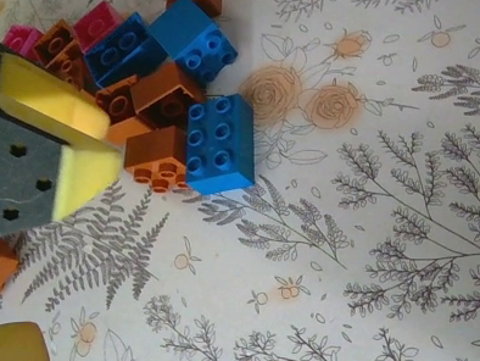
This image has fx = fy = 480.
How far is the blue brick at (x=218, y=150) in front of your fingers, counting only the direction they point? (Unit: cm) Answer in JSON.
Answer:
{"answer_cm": 15.6}
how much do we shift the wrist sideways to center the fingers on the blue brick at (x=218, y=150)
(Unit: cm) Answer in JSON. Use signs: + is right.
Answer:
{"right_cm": -2.8}
